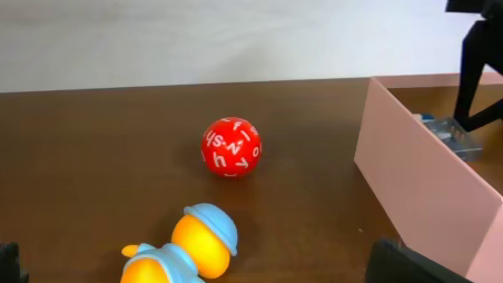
Question: To crop the red ball out of the photo while keeping the blue hat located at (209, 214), which edge should you trim from: top or bottom?
Answer: top

Question: In image coordinates where y increases downward, which object has the smaller y value: the blue hat or the red ball?
Answer: the red ball

